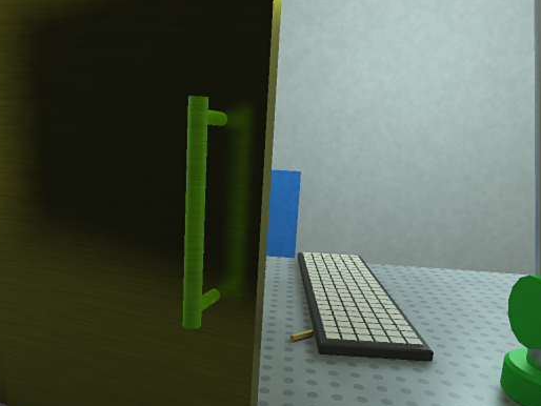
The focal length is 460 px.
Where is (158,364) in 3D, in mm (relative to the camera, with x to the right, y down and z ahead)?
(-79, 115, 319)

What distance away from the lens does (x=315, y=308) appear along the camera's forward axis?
0.636 m

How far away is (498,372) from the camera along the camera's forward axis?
51.4cm

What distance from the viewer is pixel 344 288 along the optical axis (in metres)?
0.724

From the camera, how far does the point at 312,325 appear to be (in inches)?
24.08

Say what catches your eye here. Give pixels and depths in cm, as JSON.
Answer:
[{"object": "keyboard", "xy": [356, 310], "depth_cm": 63.0}]

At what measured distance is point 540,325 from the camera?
433mm

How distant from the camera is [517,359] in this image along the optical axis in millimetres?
472

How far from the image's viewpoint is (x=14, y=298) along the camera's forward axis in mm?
359

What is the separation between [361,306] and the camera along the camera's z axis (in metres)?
0.648
